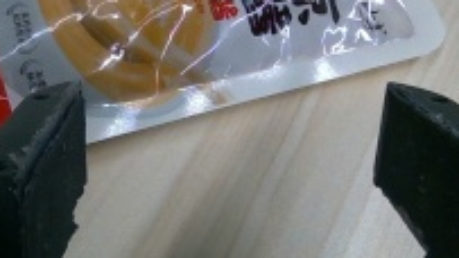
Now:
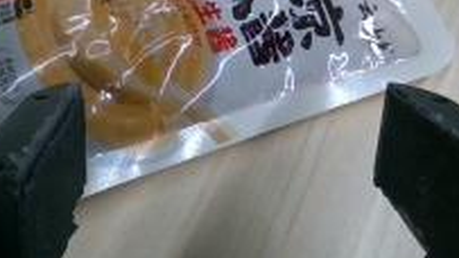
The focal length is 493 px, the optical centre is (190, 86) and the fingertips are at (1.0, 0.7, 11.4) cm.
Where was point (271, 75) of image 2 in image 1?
[268, 45]
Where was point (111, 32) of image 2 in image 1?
out of view
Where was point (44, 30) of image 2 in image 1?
out of view
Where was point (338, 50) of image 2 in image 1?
[333, 28]
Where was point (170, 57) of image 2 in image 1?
[174, 22]
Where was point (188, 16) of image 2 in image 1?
out of view
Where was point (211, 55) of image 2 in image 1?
[212, 22]
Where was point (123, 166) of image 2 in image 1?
[125, 118]
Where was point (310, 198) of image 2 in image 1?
[298, 162]
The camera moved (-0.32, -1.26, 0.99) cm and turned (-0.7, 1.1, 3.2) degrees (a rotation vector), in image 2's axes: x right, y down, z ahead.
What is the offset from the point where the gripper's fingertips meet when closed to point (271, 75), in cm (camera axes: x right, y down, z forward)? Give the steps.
Same point in image 1: (268, 45)
Lens distortion: small
Without the rotation = (268, 45) rotated by (0.7, -1.1, -3.2) degrees = (256, 35)
Parallax in y = 35 − 75 = -40 px
Pixels from centre = 35 − 86 = -51 px
Depth = (focal length × move down − pixels from centre × move ahead) / parallax = (493 × (-1.26) − (-51) × 0.99) / (-40) = (-621.18 − (-50.49)) / (-40) = -570.69 / (-40) = 14.3 cm
Right of the camera = (x − centre x) × depth / focal length = (271 − 190) × 14.3 / 493 = 2.3 cm
Down from the camera = (y − centre y) × depth / focal length = (75 − 86) × 14.3 / 493 = -0.3 cm
Offset = (right, down, depth) − fingertips = (2.3, -0.3, 14.3) − (1.0, 0.7, 11.4) = (1.3, -1.0, 2.9) cm
Would the fingertips close on that exact spot? no
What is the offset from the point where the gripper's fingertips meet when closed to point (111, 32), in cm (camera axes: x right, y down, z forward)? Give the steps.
Same point in image 1: out of view, so can't triangulate
Estimated depth ≈ 13.7 cm
Right of the camera = (x − centre x) × depth / focal length = (111 − 190) × 13.7 / 493 = -2.2 cm
Down from the camera = (y − centre y) × depth / focal length = (32 − 86) × 13.7 / 493 = -1.5 cm
Offset = (right, down, depth) − fingertips = (-2.2, -1.5, 13.7) − (1.0, 0.7, 11.4) = (-3.2, -2.2, 2.3) cm
Would the fingertips close on that exact spot? no
